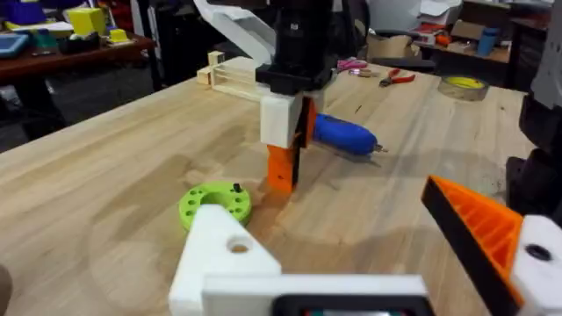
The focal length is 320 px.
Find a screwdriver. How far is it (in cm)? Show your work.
Position in the image: (338, 132)
Edges: (346, 151), (354, 124)
Apparent span = sqrt((354 - 346)^2 + (151 - 124)^2) = 28 px
Physical span ≈ 4.5 cm
Distance from the camera = focal length * physical span / apparent span = 320 * 4.5 / 28 = 51.4 cm
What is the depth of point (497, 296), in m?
0.154
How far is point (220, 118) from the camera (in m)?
0.626
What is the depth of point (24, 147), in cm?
52.0
